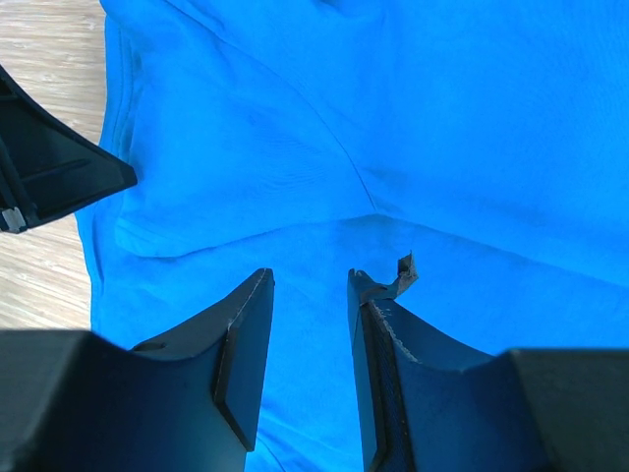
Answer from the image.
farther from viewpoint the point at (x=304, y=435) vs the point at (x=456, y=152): point at (x=304, y=435)
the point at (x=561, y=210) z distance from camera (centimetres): 18.4
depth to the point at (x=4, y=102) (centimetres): 18.5
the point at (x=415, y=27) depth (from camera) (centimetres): 19.8
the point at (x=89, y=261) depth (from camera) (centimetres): 29.4
